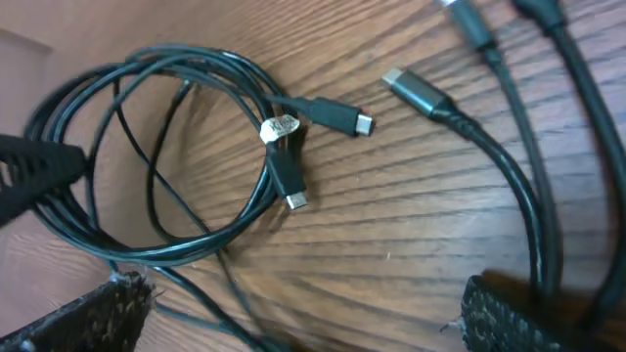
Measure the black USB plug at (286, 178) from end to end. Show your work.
Actual size ≈ 2.7 cm
Edges: (276, 151), (298, 206)
Size in the image = √((298 − 276)² + (206 − 151)²) = 59 px
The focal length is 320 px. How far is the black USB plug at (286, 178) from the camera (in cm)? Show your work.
Depth = focal length × actual size ÷ size in the image = 320 × 2.7 ÷ 59 = 14.6 cm
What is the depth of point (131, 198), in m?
0.285
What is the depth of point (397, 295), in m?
0.119
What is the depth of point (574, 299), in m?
0.087
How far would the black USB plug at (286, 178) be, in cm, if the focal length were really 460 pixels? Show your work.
Depth = focal length × actual size ÷ size in the image = 460 × 2.7 ÷ 59 = 21.1 cm
